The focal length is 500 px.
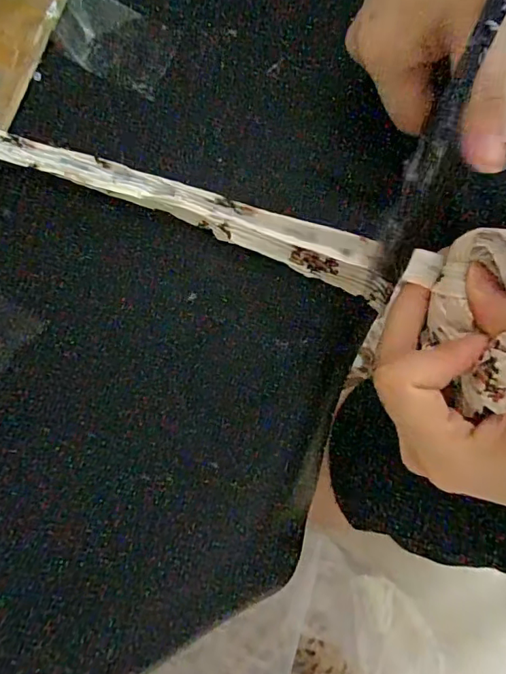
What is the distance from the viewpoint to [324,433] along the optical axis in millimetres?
323

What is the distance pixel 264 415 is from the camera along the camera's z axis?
1.077 feet

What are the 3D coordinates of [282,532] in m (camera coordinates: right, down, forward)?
(0.017, 0.105, 0.301)

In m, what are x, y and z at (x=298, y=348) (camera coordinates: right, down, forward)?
(0.030, 0.003, 0.333)

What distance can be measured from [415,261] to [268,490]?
0.544ft

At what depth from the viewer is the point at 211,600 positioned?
28.2 cm

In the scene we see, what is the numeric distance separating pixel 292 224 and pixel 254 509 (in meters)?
0.170

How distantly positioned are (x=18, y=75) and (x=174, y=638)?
0.307 metres

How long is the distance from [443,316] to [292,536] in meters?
0.156

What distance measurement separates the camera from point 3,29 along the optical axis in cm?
25.8

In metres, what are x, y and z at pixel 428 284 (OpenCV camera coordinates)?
(0.079, -0.027, 0.223)

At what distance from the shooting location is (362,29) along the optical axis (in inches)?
8.18

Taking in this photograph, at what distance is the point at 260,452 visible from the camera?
32.3cm

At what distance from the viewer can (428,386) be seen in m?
0.200

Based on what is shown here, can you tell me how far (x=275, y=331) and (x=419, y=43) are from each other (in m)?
0.191

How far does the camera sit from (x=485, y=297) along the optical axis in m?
0.212

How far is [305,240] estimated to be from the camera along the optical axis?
23.9 cm
